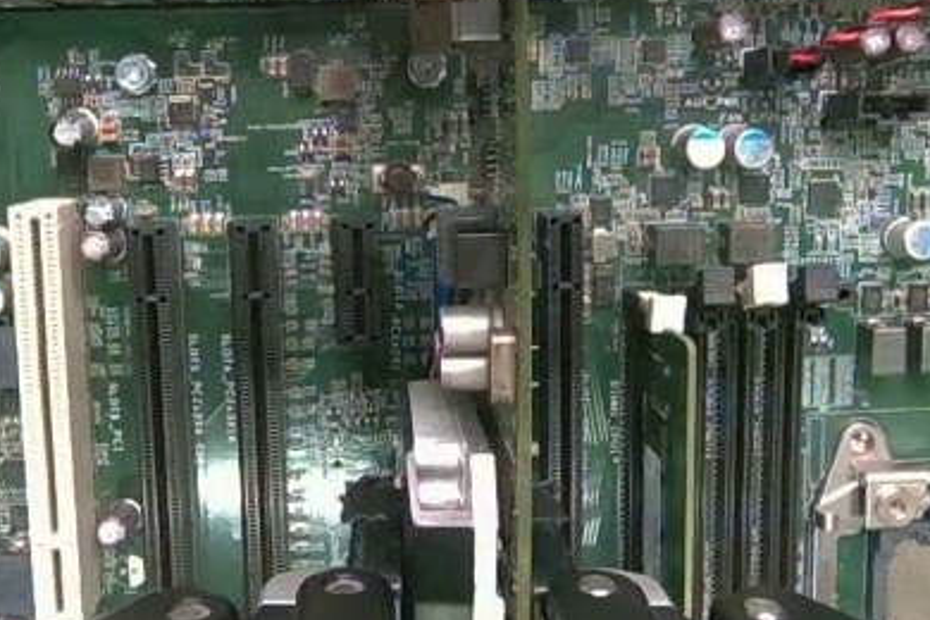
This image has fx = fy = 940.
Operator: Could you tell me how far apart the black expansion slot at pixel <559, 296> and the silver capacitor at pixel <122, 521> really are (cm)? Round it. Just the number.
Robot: 10
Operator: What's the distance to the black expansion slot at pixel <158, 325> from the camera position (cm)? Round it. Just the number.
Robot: 19
